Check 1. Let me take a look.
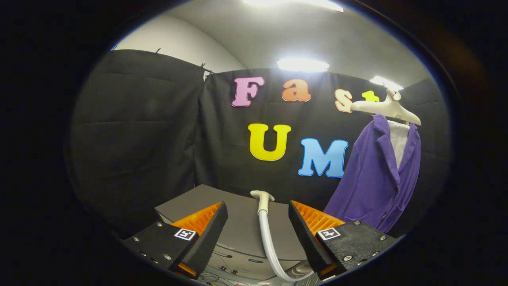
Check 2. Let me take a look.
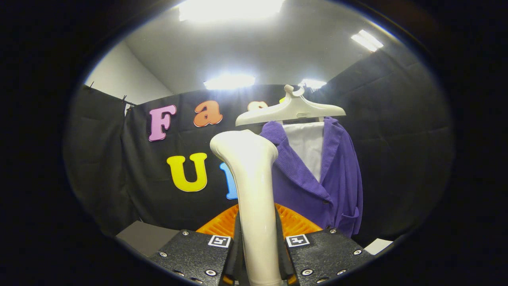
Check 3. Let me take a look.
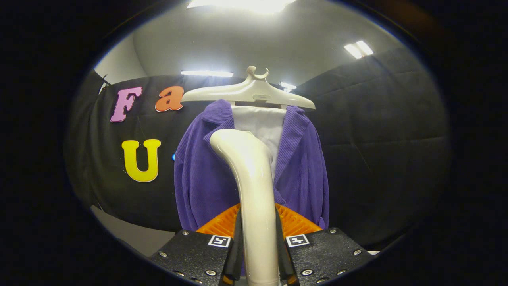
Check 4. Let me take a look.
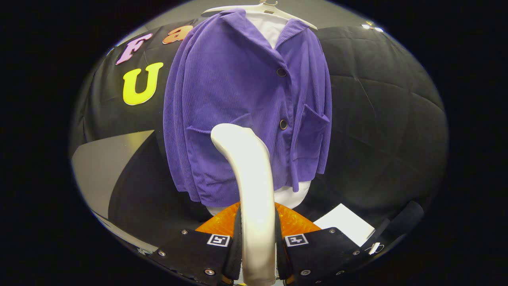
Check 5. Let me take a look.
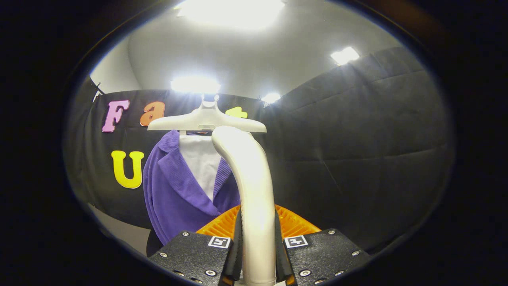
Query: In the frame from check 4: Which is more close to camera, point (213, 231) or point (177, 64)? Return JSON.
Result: {"estimate": "point (213, 231)"}
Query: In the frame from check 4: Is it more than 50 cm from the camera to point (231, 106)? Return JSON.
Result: {"estimate": false}
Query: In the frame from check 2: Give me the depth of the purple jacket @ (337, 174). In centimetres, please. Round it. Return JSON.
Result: {"estimate_cm": 33}
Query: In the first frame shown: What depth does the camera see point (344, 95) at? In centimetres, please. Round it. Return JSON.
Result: {"estimate_cm": 84}
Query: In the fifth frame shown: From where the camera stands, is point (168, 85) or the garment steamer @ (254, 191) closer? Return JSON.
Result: {"estimate": "garment steamer @ (254, 191)"}
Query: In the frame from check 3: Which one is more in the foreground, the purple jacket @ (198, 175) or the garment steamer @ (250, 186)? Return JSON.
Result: {"estimate": "garment steamer"}
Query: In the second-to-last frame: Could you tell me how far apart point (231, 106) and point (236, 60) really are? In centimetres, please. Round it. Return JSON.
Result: {"estimate_cm": 11}
